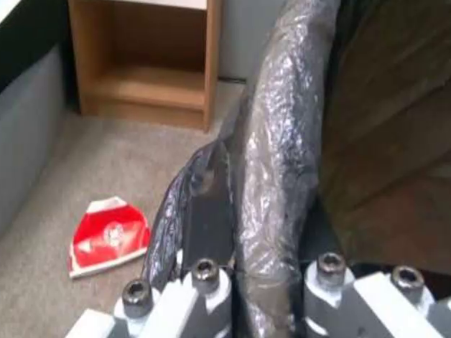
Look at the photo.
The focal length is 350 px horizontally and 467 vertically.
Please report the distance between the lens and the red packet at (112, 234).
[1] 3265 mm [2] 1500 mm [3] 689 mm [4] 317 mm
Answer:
[3]
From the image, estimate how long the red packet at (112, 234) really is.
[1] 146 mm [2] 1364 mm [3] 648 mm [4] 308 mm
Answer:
[1]
